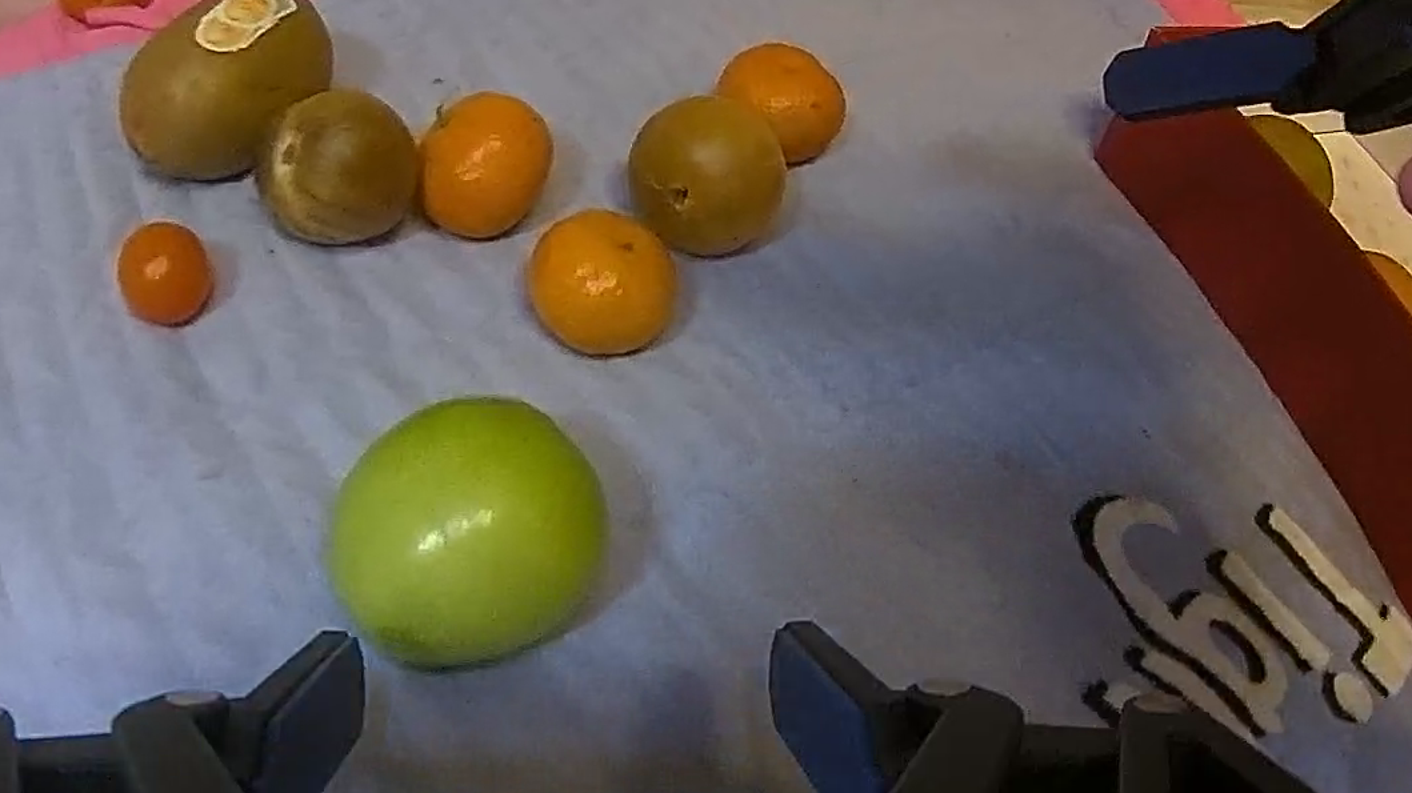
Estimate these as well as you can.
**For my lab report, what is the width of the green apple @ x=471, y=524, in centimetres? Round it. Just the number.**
5

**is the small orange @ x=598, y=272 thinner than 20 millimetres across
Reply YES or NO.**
NO

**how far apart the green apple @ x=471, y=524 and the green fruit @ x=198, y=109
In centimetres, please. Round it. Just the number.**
15

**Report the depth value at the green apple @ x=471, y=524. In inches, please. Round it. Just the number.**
7

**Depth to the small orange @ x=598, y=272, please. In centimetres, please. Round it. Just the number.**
24

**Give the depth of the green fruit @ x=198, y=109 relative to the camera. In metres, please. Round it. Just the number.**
0.25

